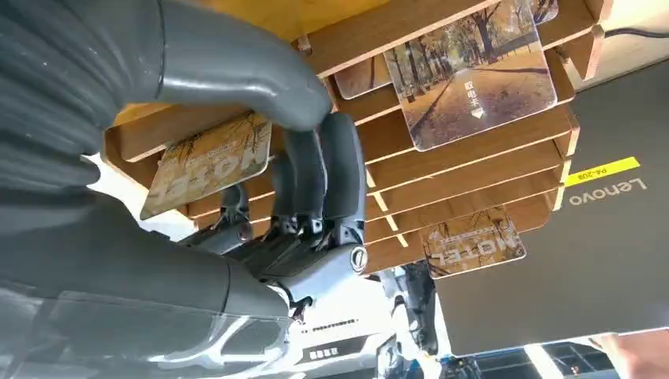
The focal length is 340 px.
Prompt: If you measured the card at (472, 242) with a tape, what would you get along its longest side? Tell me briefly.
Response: 5.5 centimeters or so.

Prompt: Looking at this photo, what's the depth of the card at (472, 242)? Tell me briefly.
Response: About 20.8 centimeters from the camera.

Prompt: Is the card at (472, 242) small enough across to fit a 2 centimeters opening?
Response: no

